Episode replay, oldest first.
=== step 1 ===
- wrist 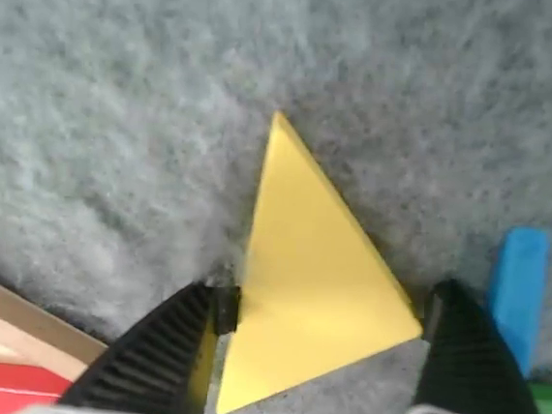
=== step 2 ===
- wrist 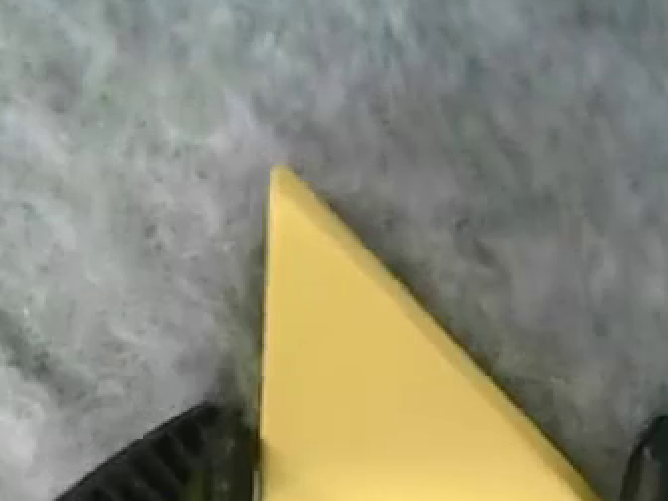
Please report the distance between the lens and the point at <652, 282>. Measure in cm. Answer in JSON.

{"answer_cm": 10.8}

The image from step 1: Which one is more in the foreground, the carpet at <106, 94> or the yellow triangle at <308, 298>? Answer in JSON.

{"answer": "carpet"}

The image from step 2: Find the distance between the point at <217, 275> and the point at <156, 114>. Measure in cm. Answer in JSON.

{"answer_cm": 2.0}

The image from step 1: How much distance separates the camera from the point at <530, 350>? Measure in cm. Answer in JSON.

{"answer_cm": 9.8}

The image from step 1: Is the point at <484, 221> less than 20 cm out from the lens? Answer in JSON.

{"answer": true}

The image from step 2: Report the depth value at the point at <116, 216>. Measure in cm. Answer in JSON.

{"answer_cm": 10.5}

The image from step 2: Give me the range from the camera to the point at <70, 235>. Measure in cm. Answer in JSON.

{"answer_cm": 10.6}

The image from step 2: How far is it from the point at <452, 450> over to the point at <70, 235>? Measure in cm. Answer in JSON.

{"answer_cm": 5.3}

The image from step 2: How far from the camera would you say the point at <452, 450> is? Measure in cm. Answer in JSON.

{"answer_cm": 10.9}

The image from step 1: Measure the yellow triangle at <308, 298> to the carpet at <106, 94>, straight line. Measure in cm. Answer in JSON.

{"answer_cm": 6.6}

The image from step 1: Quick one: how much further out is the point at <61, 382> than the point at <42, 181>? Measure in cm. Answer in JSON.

{"answer_cm": 2.8}

